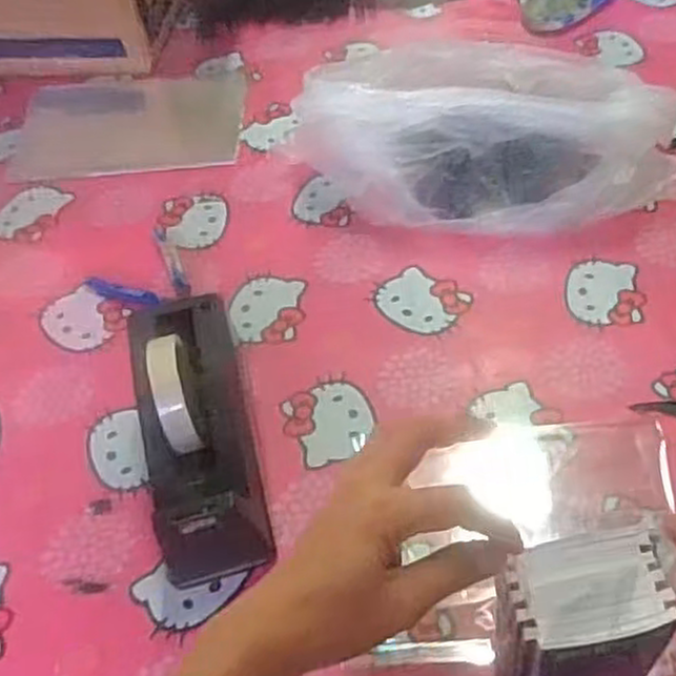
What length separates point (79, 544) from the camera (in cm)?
66.6

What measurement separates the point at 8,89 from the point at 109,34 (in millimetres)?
185

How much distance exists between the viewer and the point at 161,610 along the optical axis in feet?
2.045

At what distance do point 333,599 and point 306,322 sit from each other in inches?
16.30

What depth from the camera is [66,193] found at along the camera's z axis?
0.927 meters

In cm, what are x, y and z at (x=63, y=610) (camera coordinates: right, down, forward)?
(-19.6, 19.8, 63.6)

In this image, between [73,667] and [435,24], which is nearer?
[73,667]

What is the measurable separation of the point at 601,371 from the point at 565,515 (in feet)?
0.473

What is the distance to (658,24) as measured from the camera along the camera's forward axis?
97.1cm

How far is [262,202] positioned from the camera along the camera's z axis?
86.0cm

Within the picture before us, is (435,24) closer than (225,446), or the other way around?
(225,446)

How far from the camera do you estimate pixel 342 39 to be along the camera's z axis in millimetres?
1037

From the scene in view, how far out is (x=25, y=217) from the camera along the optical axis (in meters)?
0.907

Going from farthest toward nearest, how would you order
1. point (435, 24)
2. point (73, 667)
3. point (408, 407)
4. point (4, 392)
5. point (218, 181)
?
point (435, 24) → point (218, 181) → point (4, 392) → point (408, 407) → point (73, 667)

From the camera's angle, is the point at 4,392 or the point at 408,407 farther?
the point at 4,392

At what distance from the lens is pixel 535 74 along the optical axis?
83.8cm

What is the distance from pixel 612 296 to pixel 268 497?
35.7 centimetres

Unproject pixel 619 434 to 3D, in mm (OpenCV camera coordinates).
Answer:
(233, 80, 638)

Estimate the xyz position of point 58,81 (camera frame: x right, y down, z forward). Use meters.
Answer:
(-0.355, -0.334, 1.074)

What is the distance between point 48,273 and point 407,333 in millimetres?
376

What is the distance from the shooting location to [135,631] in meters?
0.617

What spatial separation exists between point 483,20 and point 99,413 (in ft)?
2.244

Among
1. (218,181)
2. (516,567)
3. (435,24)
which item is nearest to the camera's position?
(516,567)
